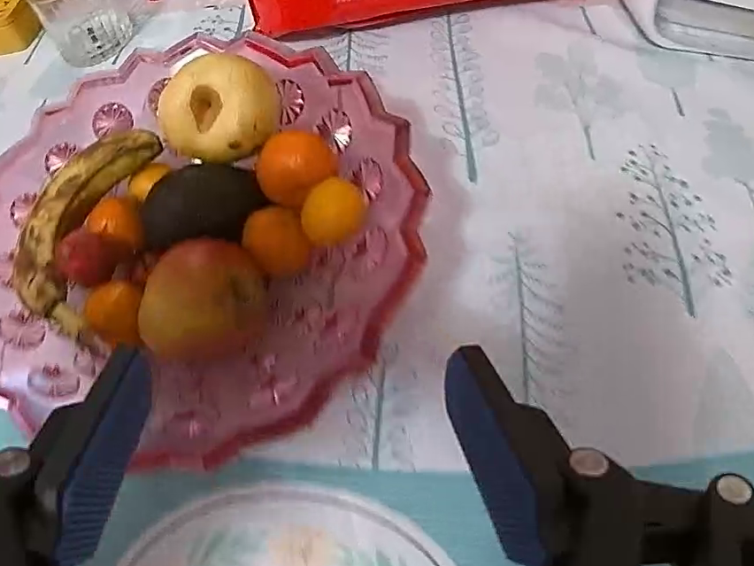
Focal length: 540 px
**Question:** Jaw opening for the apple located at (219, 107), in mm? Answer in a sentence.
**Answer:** The apple located at (219, 107) is roughly 73 mm across.

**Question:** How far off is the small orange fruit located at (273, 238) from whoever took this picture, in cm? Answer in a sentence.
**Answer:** Along the camera's viewing axis, the small orange fruit located at (273, 238) is 29.0 cm out.

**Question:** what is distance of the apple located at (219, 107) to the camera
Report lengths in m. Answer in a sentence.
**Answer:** From where the picture was taken, the apple located at (219, 107) is about 0.305 m away.

